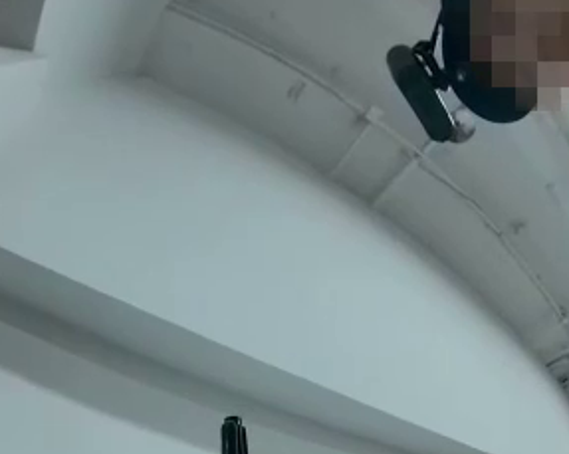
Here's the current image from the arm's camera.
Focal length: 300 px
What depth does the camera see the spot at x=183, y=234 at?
28.9 inches.
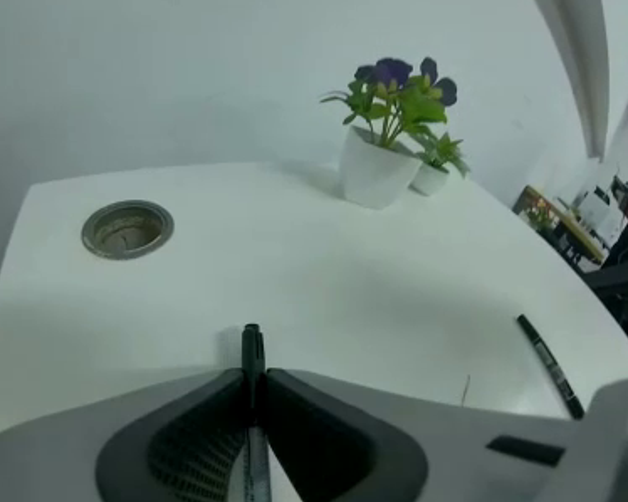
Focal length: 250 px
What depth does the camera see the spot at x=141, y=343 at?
4.3 inches.
